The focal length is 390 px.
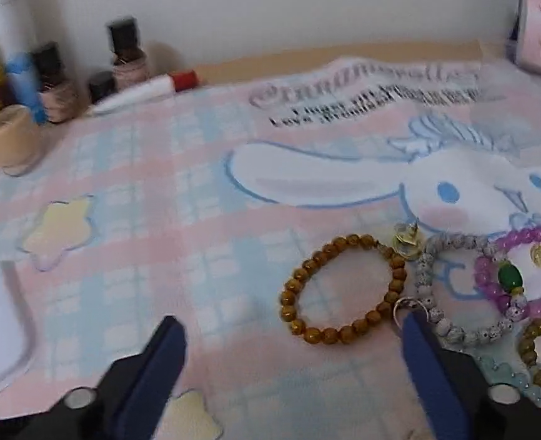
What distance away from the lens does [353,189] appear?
0.244 metres

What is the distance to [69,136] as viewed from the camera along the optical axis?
1.051 ft

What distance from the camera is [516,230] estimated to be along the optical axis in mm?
198

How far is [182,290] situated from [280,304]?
0.171ft

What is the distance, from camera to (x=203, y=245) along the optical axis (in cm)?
21.5

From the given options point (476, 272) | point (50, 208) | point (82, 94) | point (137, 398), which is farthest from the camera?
point (82, 94)

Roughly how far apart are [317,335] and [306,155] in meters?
0.144

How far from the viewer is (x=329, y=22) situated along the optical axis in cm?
43.5

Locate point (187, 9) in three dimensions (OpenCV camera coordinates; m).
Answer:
(-0.098, -0.238, 0.383)

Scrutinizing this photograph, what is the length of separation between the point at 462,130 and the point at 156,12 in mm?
342

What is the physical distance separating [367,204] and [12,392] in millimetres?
232

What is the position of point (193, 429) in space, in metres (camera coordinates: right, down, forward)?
(-0.033, 0.087, 0.142)

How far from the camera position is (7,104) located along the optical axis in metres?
0.312

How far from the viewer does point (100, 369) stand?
0.531 feet

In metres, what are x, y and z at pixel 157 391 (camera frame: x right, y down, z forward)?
(-0.029, 0.043, 0.087)

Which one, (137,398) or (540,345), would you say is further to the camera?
(540,345)

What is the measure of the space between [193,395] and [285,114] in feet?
0.775

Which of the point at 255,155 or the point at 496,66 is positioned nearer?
the point at 255,155

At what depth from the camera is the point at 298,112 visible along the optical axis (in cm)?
31.8

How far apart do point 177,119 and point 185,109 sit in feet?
0.056

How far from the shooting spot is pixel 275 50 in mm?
443

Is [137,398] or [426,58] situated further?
[426,58]

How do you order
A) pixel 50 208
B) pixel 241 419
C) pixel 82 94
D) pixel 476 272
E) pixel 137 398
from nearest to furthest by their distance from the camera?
pixel 137 398, pixel 241 419, pixel 476 272, pixel 50 208, pixel 82 94
